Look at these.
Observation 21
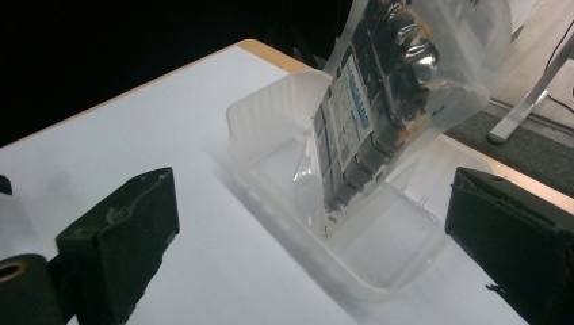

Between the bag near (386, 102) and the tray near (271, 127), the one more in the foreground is the bag.
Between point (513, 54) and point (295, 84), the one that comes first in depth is point (295, 84).
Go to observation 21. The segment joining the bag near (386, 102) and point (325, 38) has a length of 1.424 meters.
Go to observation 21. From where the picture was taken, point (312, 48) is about 1.551 meters away.
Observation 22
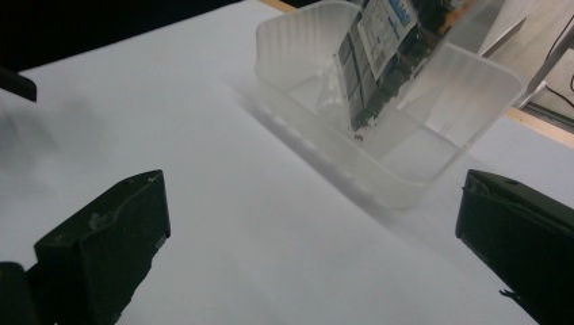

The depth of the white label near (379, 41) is 0.265 meters.
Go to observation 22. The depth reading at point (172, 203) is 0.275 meters.
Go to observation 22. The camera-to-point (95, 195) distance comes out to 0.280 meters.
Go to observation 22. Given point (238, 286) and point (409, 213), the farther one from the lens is point (409, 213).
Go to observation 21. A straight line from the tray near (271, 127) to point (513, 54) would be 1.994 meters long.
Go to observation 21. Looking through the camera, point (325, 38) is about 1.491 meters away.
